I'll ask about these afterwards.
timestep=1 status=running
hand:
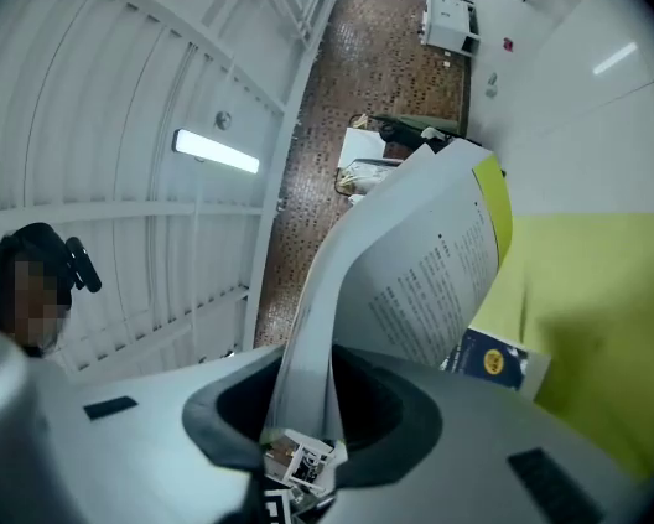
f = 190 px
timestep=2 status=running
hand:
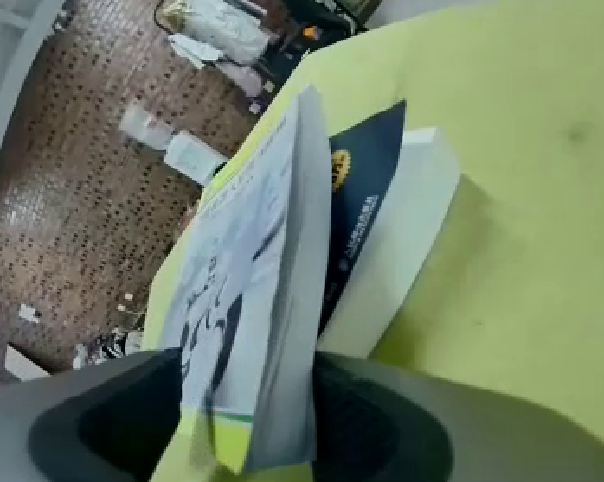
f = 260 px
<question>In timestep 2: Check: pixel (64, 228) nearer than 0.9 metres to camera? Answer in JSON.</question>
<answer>{"estimate": false}</answer>
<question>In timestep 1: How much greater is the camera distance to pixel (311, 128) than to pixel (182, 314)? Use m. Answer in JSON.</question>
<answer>{"estimate_m": 0.42}</answer>
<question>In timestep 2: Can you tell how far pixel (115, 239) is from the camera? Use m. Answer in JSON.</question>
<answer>{"estimate_m": 2.37}</answer>
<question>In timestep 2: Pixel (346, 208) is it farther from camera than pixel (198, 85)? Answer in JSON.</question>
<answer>{"estimate": false}</answer>
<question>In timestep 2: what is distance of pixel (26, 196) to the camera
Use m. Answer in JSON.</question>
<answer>{"estimate_m": 1.74}</answer>
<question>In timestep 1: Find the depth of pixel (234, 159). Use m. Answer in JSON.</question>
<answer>{"estimate_m": 1.70}</answer>
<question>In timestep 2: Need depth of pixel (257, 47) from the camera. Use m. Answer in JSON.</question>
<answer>{"estimate_m": 1.61}</answer>
